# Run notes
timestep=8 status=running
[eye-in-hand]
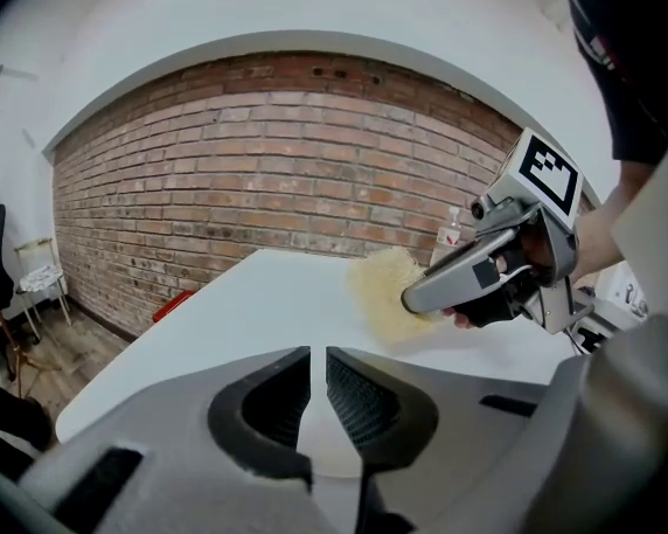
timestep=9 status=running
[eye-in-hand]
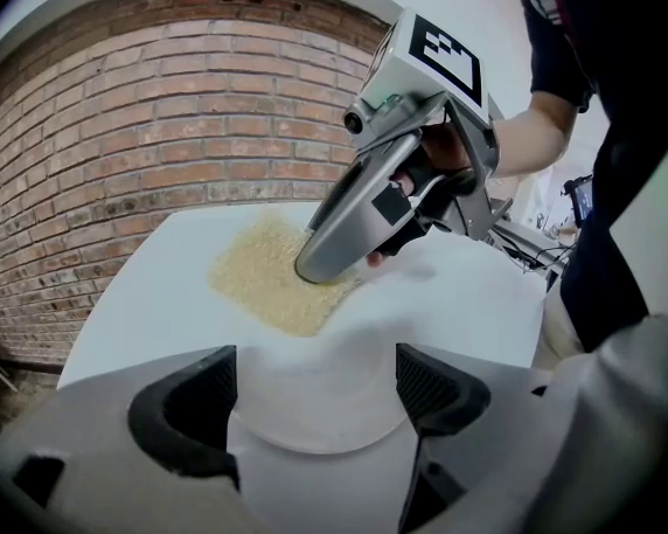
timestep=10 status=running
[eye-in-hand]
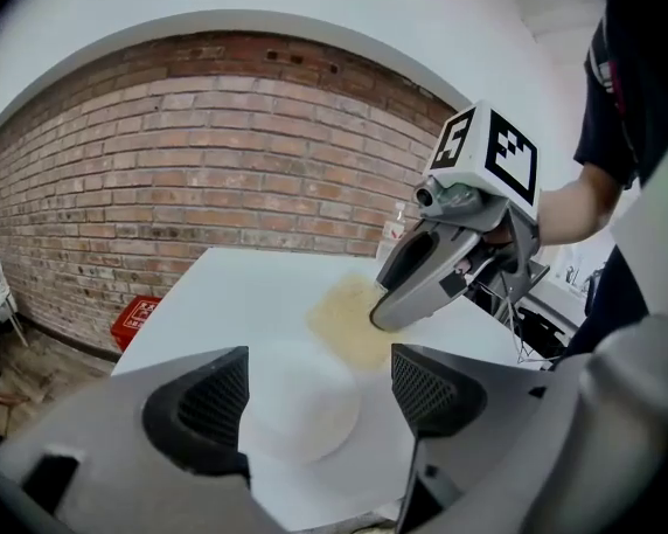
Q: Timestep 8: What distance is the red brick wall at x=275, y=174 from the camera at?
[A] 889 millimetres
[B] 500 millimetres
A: B
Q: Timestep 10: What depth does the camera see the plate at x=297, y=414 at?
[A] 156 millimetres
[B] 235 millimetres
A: A
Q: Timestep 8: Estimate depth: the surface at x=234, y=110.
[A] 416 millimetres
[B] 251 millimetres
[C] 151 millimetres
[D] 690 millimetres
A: A
